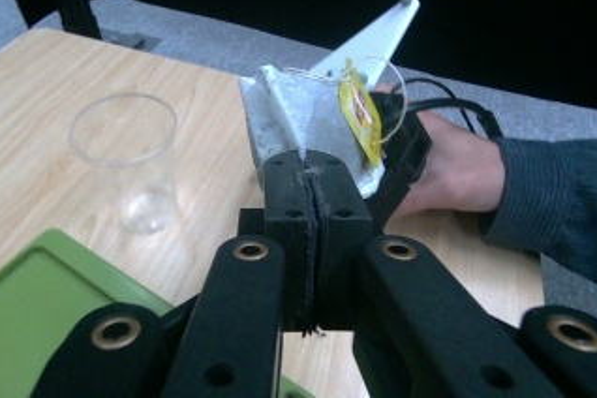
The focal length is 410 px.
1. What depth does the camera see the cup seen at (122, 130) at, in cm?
About 30.8 cm.
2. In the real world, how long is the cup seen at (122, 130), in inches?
Around 3.8 in long.
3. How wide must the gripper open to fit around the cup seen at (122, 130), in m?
About 0.054 m across.
